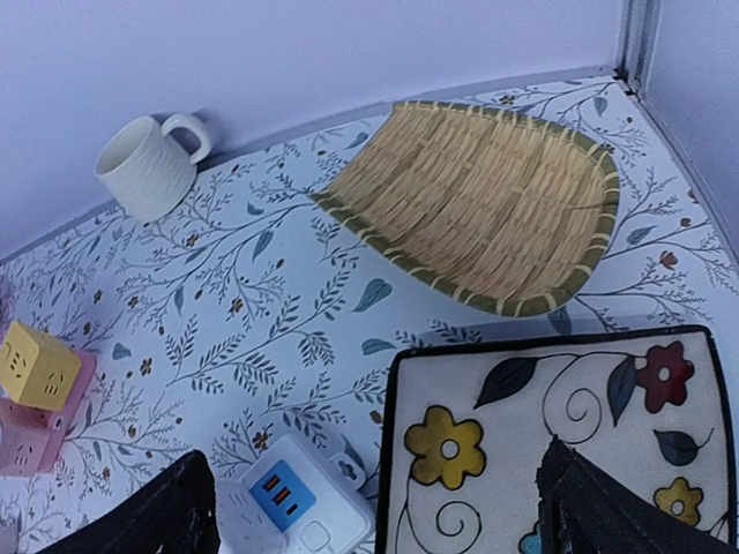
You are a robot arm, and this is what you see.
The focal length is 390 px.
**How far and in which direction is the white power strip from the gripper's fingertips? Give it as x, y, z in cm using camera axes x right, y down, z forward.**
(-4.6, 7.9, 10.2)

